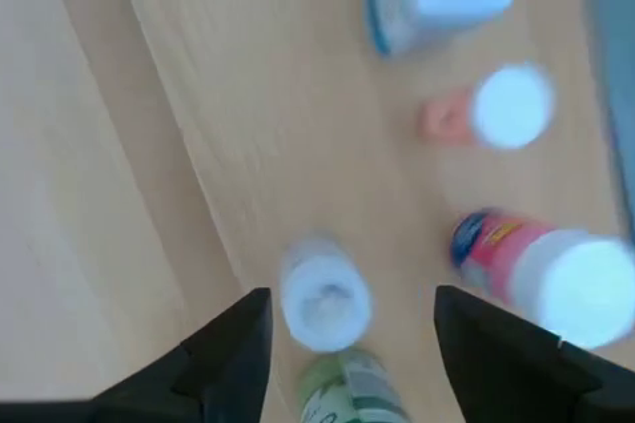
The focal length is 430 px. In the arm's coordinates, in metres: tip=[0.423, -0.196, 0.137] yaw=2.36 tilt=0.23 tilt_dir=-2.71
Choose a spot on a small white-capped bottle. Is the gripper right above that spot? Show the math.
Small white-capped bottle: pixel (325, 299)
Going straight down, the gripper lands at: (328, 273)
Error right in the picture: about -0.001 m
Error up in the picture: about -0.010 m
Picture right, in the arm's axes = (cos(yaw), sin(yaw)) = (cos(2.36), sin(2.36)) = (-0.710, 0.704)
Picture up, in the arm's axes = (-sin(yaw), cos(yaw)) = (-0.704, -0.710)
Move = error right * picture right + error up * picture up = -0.001 * (-0.710, 0.704) + (-0.010) * (-0.704, -0.710) = (0.008, 0.006) m
Goal = tip + move = (0.423, -0.196) + (0.008, 0.006) = (0.431, -0.190) m
Distance to move = sqrt(0.008^2 + 0.006^2) = 0.010 m
Lined up (within 0.02 m)? 0.010 < 0.02, so yes
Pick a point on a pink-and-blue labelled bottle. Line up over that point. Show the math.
Pink-and-blue labelled bottle: pixel (553, 272)
Going straight down, the gripper lands at: (328, 273)
Error right in the picture: about 0.071 m
Error up in the picture: about 0.003 m
Picture right, in the arm's axes = (cos(yaw), sin(yaw)) = (cos(2.36), sin(2.36)) = (-0.710, 0.704)
Picture up, in the arm's axes = (-sin(yaw), cos(yaw)) = (-0.704, -0.710)
Move = error right * picture right + error up * picture up = 0.071 * (-0.710, 0.704) + 0.003 * (-0.704, -0.710) = (-0.053, 0.048) m
Goal = tip + move = (0.423, -0.196) + (-0.053, 0.048) = (0.370, -0.148) m
Distance to move = sqrt((-0.053)^2 + 0.048^2) = 0.072 m
Lined up to begin with (within 0.02 m)? 0.072 >= 0.02, so no
